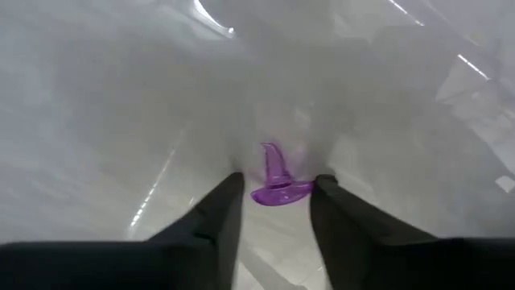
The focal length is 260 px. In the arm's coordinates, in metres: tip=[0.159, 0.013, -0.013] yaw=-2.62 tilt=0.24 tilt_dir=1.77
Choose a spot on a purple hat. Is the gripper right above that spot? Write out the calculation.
Purple hat: pixel (276, 179)
Going straight down, the gripper lands at: (282, 187)
Error right in the picture ≈ -0.002 m
Error up in the picture ≈ 0.008 m
Picture right, in the arm's axes = (cos(yaw), sin(yaw)) = (cos(-2.62), sin(-2.62)) = (-0.867, -0.498)
Picture up, in the arm's axes = (-sin(yaw), cos(yaw)) = (0.498, -0.867)
Move = error right · picture right + error up · picture up = -0.002 · (-0.867, -0.498) + 0.008 · (0.498, -0.867) = (0.006, -0.006) m
New position = tip + move = (0.159, 0.013) + (0.006, -0.006) = (0.165, 0.007) m
Length of the move = √(0.006² + (-0.006)²) = 0.008 m
Lined up (within 0.02 m)? 0.008 < 0.02, so yes
